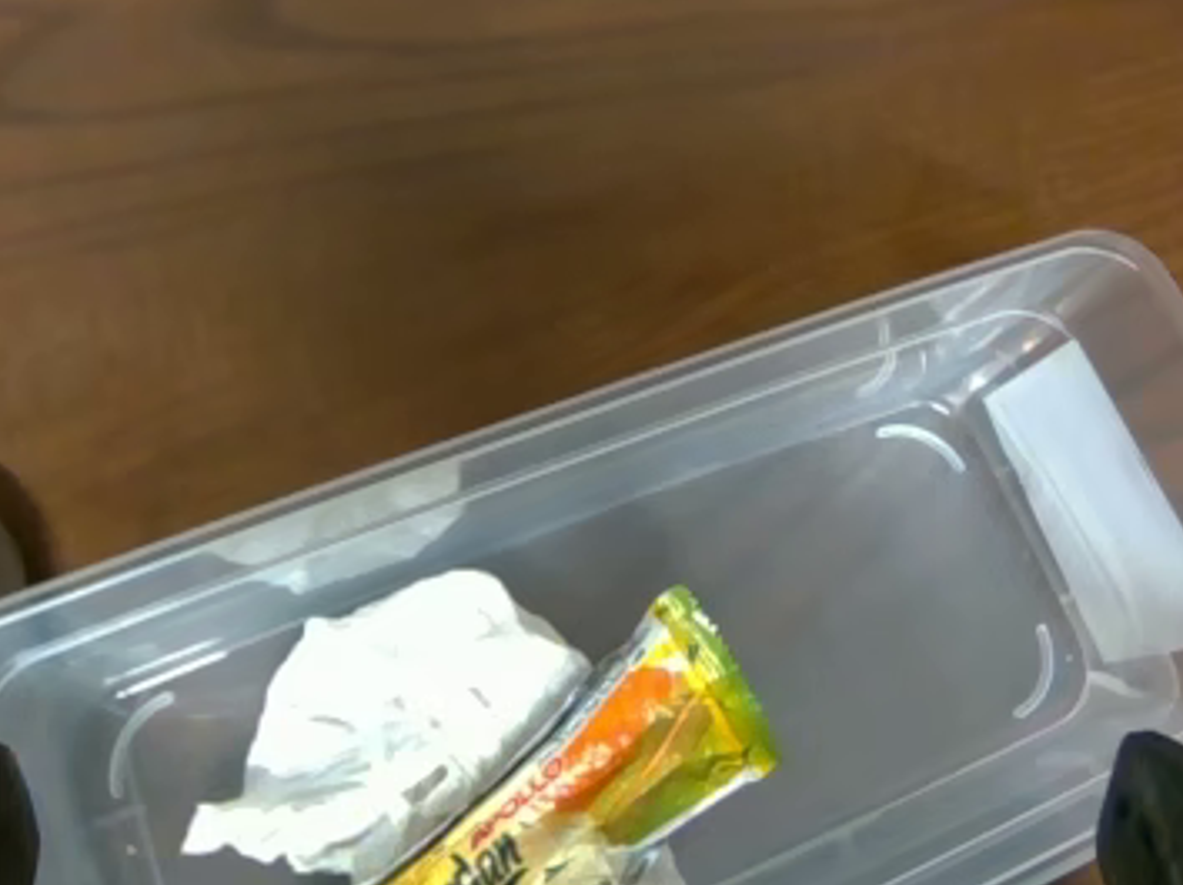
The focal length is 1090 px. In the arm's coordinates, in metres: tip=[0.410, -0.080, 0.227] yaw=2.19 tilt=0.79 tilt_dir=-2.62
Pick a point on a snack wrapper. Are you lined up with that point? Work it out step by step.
Snack wrapper: at (656, 746)
Spot straight below the gripper: (471, 838)
Error right in the picture ≈ 0.047 m
Error up in the picture ≈ 0.023 m
Picture right, in the arm's axes = (cos(yaw), sin(yaw)) = (cos(2.19), sin(2.19)) = (-0.580, 0.814)
Picture up, in the arm's axes = (-sin(yaw), cos(yaw)) = (-0.814, -0.580)
Move = error right × picture right + error up × picture up = 0.047 × (-0.580, 0.814) + 0.023 × (-0.814, -0.580) = (-0.046, 0.025) m
Target = tip + move = (0.410, -0.080) + (-0.046, 0.025) = (0.364, -0.055) m
Length of the move = √((-0.046)² + 0.025²) = 0.052 m
Lined up (within 0.02 m)? 0.052 ≥ 0.02, so no
